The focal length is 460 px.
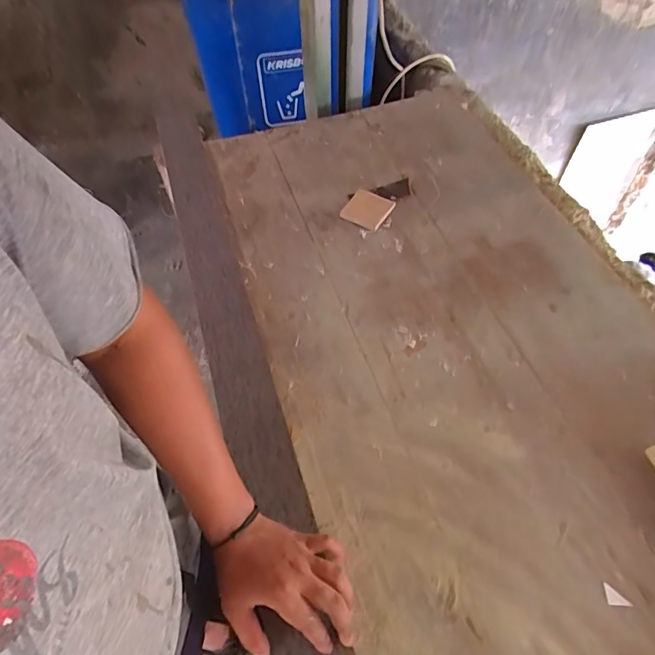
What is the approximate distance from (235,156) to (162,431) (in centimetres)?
61.1

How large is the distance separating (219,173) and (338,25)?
36.9cm

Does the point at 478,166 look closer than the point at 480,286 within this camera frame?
No

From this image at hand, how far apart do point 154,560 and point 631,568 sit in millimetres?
465

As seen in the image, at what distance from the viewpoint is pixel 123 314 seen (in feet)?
1.145

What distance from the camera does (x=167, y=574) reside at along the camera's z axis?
338 mm

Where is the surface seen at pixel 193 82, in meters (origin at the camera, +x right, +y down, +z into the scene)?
(-0.741, -1.359, 2.531)

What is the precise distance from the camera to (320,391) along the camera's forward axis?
1.919ft

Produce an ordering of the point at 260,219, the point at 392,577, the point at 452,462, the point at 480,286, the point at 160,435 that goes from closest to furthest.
the point at 160,435 → the point at 392,577 → the point at 452,462 → the point at 480,286 → the point at 260,219

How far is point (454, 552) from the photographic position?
47.9cm

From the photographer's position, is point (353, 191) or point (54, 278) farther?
point (353, 191)

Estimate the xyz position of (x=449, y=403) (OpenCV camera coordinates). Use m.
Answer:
(0.155, 0.096, 0.579)

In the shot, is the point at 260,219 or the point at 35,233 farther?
the point at 260,219

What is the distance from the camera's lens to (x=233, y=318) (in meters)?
0.641

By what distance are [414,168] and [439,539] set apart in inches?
23.59

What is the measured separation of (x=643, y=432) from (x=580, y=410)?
7.4 cm

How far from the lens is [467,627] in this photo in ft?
1.447

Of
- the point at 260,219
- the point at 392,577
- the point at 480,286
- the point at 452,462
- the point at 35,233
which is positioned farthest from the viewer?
the point at 260,219

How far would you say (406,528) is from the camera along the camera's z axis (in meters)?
0.492

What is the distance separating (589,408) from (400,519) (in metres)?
0.279

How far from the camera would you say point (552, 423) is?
0.561 metres

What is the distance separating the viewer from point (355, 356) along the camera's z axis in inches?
24.34

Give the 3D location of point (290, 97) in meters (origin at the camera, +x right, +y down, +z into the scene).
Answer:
(-0.106, -0.665, 1.319)
